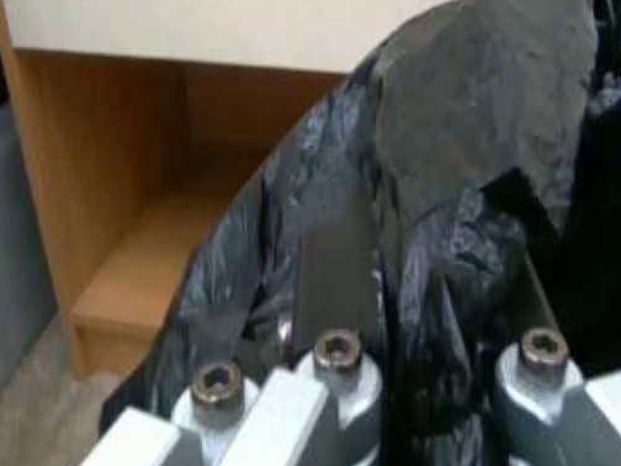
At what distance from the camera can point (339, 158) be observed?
0.446ft

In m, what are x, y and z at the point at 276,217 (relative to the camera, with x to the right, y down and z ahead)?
(-0.007, -0.003, 0.139)

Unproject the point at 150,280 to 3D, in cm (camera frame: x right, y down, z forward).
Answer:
(-16.8, 3.8, 65.1)

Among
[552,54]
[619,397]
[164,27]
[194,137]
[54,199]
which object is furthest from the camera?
[194,137]

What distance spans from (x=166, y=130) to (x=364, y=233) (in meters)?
0.683

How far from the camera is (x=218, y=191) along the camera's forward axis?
77.0 centimetres

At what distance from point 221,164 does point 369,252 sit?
720mm

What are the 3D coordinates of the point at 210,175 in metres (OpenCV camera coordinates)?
(-0.130, -0.057, 0.798)

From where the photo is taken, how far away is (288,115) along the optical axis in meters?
0.813

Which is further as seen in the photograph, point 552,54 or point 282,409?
point 552,54

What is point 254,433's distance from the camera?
8.1 centimetres

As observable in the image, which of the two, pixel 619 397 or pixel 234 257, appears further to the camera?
pixel 234 257

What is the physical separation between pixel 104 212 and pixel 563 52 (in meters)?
0.579

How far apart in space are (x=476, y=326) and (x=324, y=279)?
0.028 meters

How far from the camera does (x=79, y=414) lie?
619mm

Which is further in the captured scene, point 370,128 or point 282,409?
point 370,128

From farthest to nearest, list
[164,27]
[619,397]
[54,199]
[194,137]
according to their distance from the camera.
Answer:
1. [194,137]
2. [54,199]
3. [164,27]
4. [619,397]

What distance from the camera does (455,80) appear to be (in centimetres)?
13.0

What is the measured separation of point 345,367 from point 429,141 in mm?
45

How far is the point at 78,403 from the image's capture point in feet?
2.064

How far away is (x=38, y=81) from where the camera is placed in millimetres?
521

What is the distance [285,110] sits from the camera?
817 mm

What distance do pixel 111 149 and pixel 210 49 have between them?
0.810 ft
